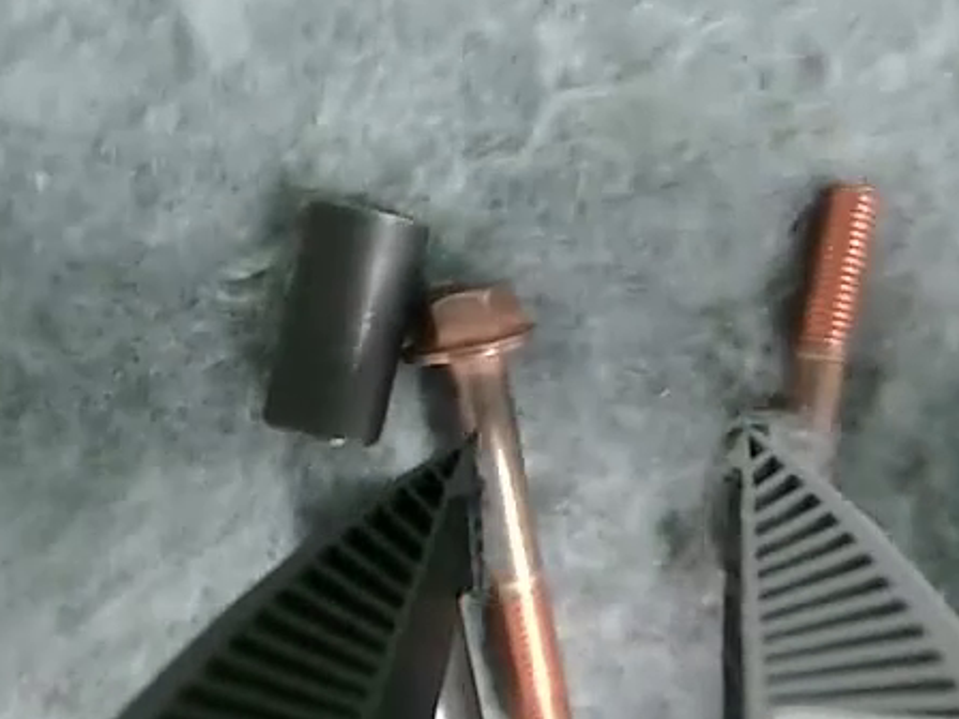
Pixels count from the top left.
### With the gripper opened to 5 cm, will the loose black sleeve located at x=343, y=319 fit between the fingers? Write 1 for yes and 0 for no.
1

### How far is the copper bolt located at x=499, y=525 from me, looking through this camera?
Approx. 14.5 cm

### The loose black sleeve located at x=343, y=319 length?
Approx. 3.3 cm

